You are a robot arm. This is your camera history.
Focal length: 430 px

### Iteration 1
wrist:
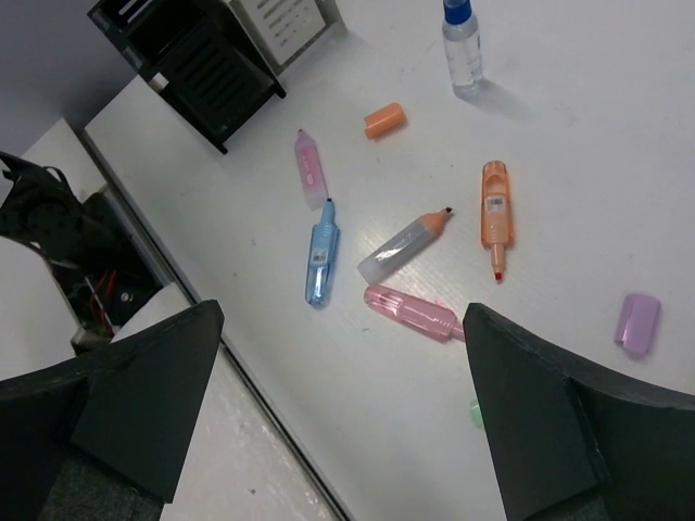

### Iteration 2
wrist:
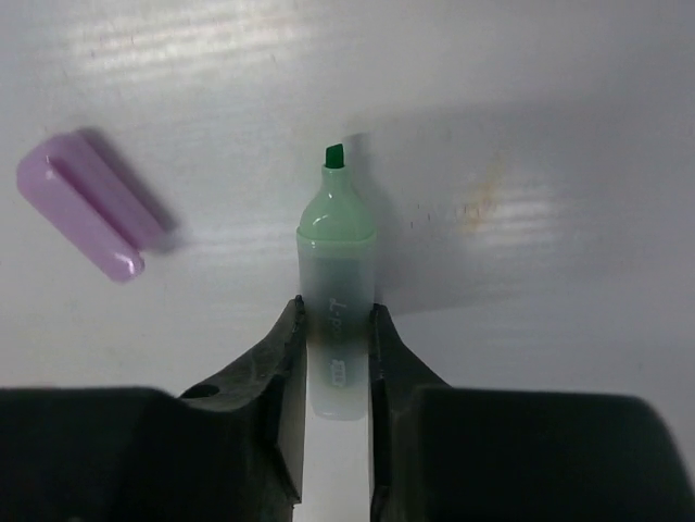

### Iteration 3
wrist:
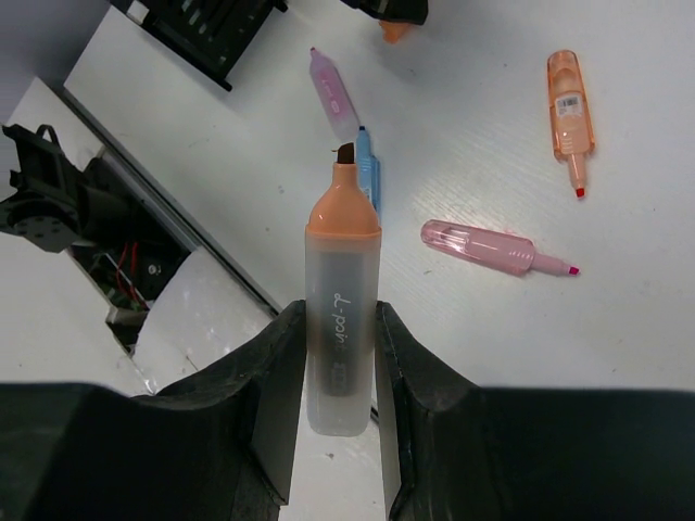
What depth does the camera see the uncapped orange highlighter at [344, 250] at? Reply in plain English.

That's 5.0 inches.

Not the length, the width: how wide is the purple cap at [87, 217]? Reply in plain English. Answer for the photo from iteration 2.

Something like 1.0 inches.

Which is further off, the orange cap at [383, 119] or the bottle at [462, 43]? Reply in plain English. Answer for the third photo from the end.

The orange cap is farther.

